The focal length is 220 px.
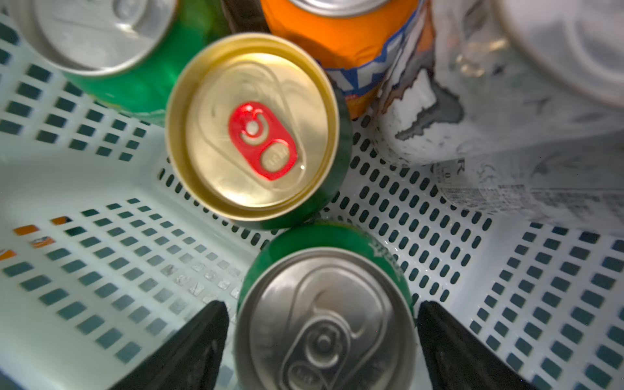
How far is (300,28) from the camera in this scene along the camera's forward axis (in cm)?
7.7

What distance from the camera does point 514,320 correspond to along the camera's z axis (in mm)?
143

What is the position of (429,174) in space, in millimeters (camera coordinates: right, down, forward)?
(94, -13, 184)

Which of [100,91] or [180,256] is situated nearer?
[100,91]

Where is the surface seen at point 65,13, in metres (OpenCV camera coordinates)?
(-0.081, -0.052, 0.070)

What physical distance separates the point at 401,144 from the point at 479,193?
0.056m

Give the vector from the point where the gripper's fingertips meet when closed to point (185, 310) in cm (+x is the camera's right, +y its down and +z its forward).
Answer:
(-7.5, 1.2, 2.6)

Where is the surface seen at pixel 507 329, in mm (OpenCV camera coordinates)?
(126, 86, 145)

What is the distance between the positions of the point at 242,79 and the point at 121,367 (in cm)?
11.8

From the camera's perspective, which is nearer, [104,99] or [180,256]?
[104,99]

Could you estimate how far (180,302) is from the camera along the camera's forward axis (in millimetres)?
124

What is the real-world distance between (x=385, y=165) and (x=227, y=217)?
14.9 centimetres

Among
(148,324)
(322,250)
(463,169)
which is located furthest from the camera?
(463,169)

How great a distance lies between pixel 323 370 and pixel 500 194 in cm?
11.5

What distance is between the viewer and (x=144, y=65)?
0.232 feet

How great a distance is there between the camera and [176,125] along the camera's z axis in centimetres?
6.8

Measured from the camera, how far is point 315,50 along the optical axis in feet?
0.270

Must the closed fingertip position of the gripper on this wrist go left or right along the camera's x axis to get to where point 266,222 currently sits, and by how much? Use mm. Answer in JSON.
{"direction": "left", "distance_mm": 17}

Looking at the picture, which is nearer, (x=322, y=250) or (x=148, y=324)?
(x=322, y=250)

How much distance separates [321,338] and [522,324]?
0.154 metres

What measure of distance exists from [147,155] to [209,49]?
0.157 m

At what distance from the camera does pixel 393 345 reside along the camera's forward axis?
68 millimetres

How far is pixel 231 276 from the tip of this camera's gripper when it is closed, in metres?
0.089

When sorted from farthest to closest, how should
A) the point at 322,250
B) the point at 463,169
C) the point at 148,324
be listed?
the point at 463,169 > the point at 148,324 > the point at 322,250

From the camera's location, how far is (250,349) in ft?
0.225

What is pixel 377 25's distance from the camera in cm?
7.5

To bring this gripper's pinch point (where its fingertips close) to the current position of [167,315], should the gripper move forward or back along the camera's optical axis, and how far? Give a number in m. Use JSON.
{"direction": "forward", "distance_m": 0.020}
